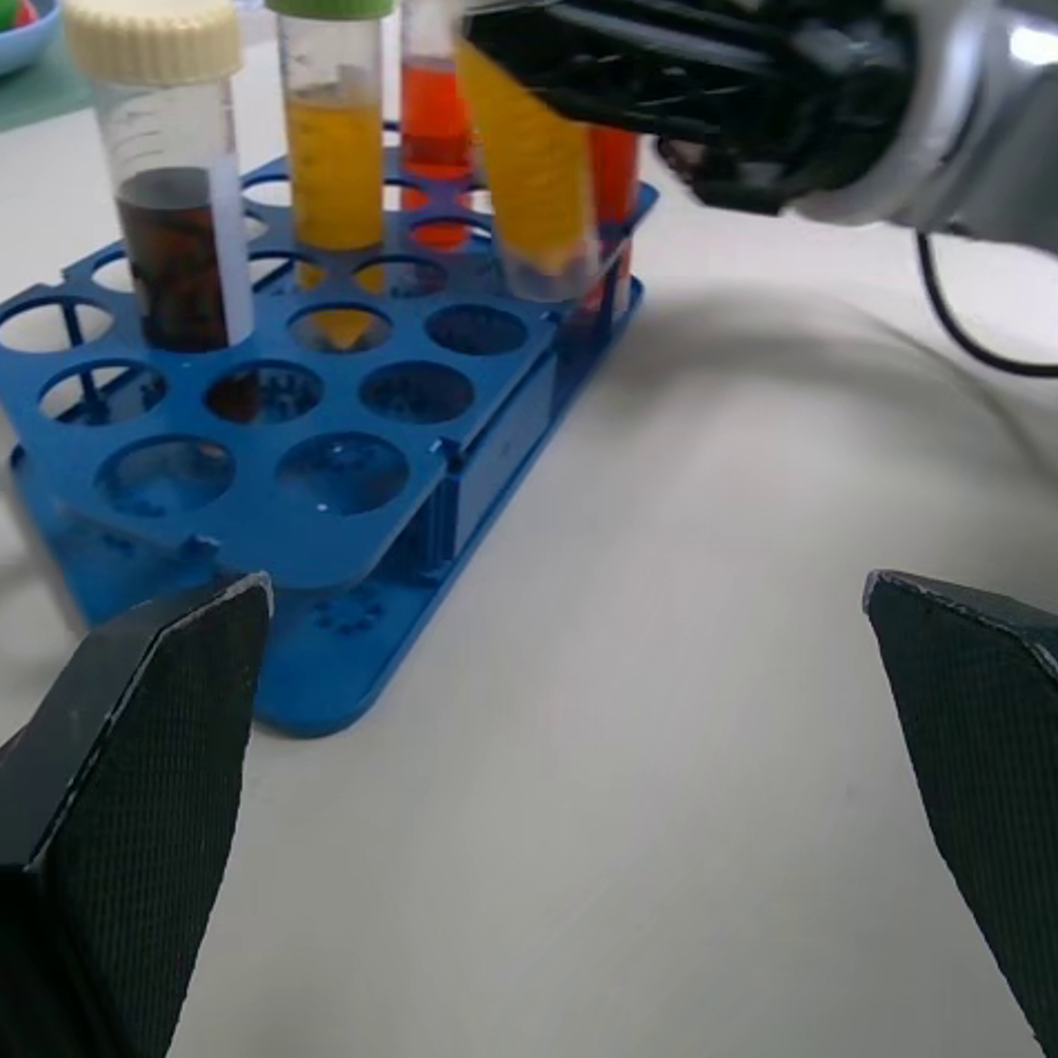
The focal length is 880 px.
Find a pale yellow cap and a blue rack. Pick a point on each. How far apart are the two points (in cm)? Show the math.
Pale yellow cap: at (127, 36), depth ≈ 17.2 cm
Blue rack: at (350, 474), depth ≈ 19.7 cm
Difference in the image plane ≈ 9.5 cm
Depth difference = 19.7 − 17.2 = 2.5 cm
Distance = √(difference in the image plane² + depth difference²) = √(9.5² + 2.5²) = 9.8 cm
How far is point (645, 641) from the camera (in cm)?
22.2
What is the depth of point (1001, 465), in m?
0.291
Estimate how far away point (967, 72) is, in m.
0.220
